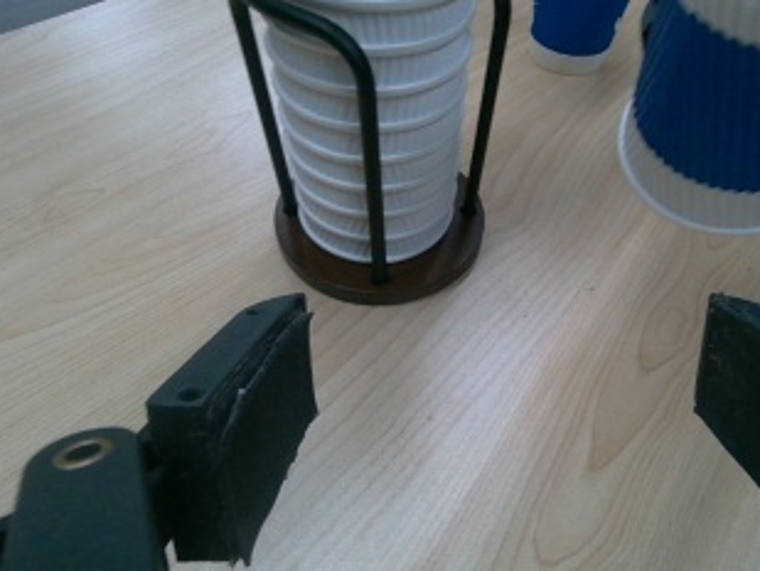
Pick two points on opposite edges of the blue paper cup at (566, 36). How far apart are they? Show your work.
Real size ≈ 5.7 cm
Opposite edges: (532, 36), (613, 36)
Size in pixels = 613 - 532 = 81 px
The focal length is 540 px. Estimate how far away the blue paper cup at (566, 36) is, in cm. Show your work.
Distance = focal length × real size / size in pixels = 540 × 5.7 / 81 = 38.0 cm
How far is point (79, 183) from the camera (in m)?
0.286
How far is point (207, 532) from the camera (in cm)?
6.7
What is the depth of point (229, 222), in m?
0.278
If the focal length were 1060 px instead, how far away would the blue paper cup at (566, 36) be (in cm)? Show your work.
Distance = focal length × real size / size in pixels = 1060 × 5.7 / 81 = 74.6 cm
